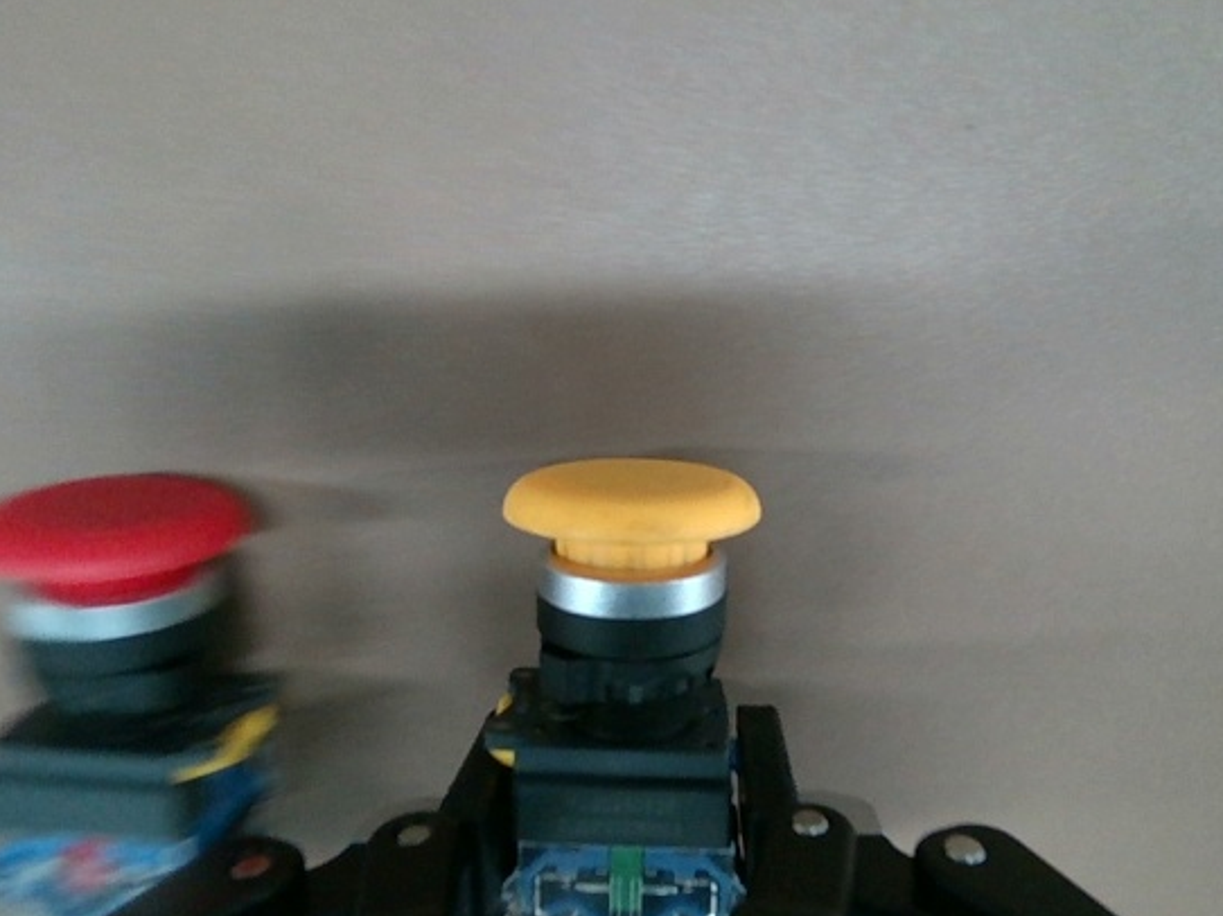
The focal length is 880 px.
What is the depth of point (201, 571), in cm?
14.8
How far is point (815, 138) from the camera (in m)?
0.152
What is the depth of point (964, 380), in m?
0.160
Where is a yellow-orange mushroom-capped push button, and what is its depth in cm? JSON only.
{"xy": [621, 517], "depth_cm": 13.3}
